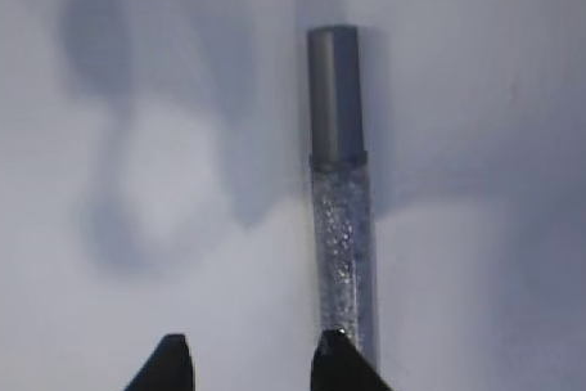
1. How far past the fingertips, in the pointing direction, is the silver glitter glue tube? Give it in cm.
4.2cm
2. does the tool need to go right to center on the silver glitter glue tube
yes
